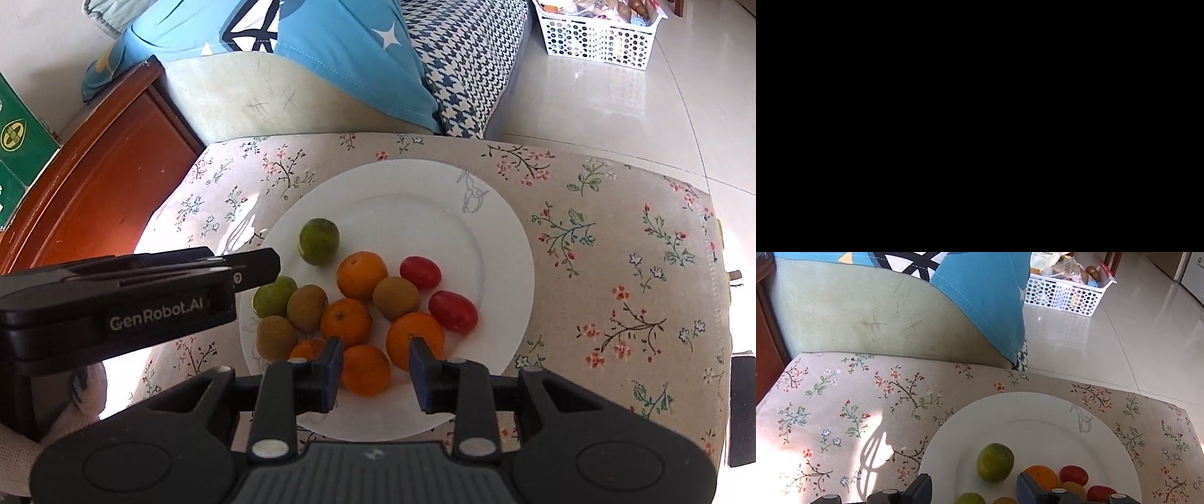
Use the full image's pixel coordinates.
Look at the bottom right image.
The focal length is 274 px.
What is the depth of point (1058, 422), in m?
0.271
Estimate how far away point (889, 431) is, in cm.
25.9
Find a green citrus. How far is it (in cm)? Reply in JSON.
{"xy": [995, 463], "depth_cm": 21.9}
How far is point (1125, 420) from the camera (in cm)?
29.1
